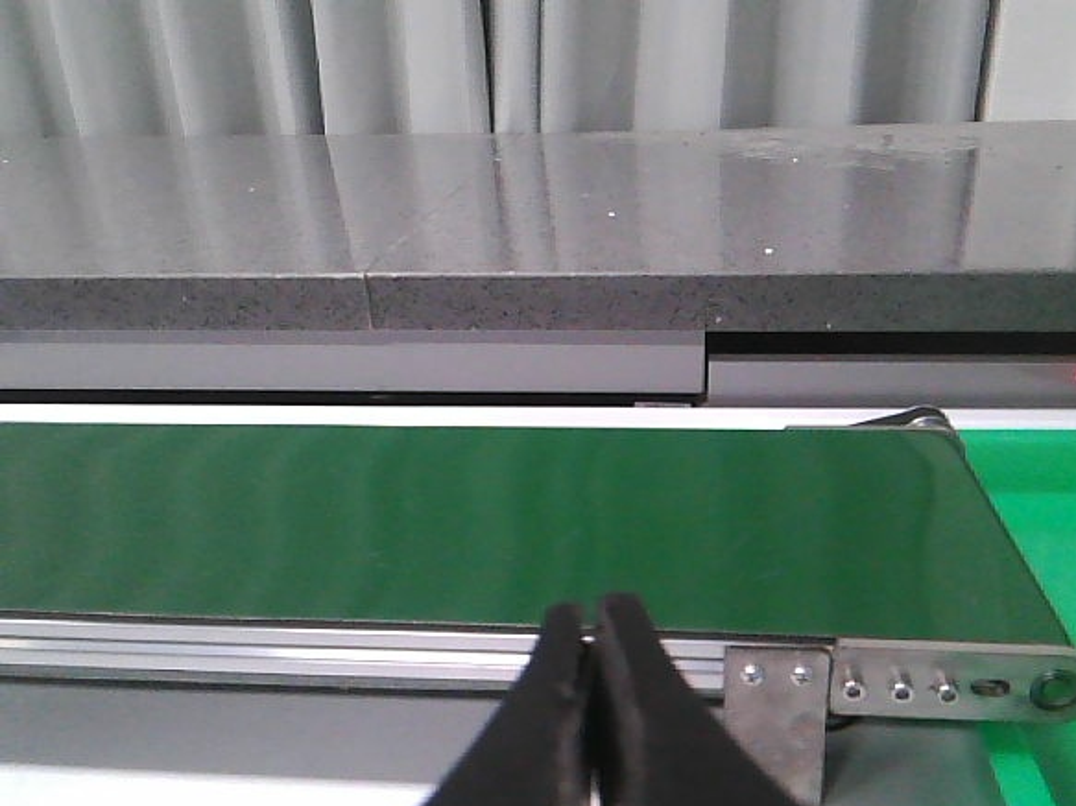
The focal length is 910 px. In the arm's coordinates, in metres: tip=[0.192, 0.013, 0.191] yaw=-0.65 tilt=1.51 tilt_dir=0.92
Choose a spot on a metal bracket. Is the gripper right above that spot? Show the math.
Metal bracket: at (772, 687)
Where the gripper would land: below the image
Offset right in the image ≈ 0.054 m
Offset up in the image ≈ 0.142 m
Image right, in the arm's axes = (cos(yaw), sin(yaw)) = (cos(-0.65), sin(-0.65)) = (0.796, -0.605)
Image up, in the arm's axes = (-sin(yaw), cos(yaw)) = (0.605, 0.796)
Move = offset right × image right + offset up × image up = 0.054 × (0.796, -0.605) + 0.142 × (0.605, 0.796) = (0.129, 0.080) m
Goal = tip + move = (0.192, 0.013) + (0.129, 0.080) = (0.321, 0.093) m
Distance to move = √(0.129² + 0.080²) = 0.152 m
Lined up (within 0.02 m)? 0.152 ≥ 0.02, so no
